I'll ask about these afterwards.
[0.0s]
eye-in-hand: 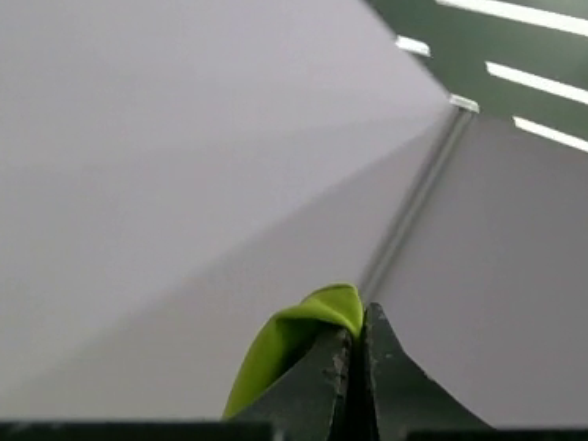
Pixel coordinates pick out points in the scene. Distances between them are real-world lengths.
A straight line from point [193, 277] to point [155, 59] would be 28.1cm long.
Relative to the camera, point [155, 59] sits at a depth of 68.9cm.
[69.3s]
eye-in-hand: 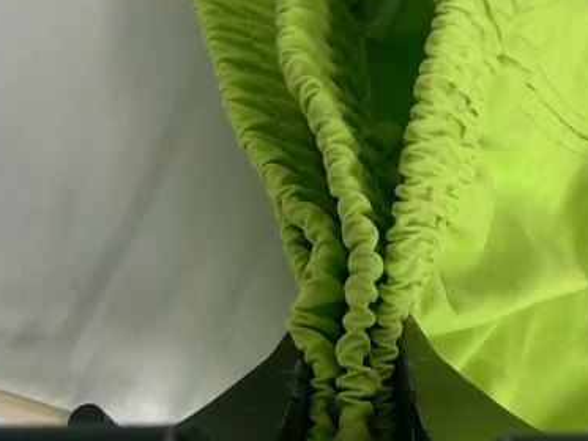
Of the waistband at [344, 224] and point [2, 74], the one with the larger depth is point [2, 74].
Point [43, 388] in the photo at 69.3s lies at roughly 17.8cm from the camera.
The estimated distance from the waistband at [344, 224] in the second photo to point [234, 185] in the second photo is 10.1cm.
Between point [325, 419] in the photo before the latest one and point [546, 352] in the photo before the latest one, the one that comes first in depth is point [325, 419] in the photo before the latest one.
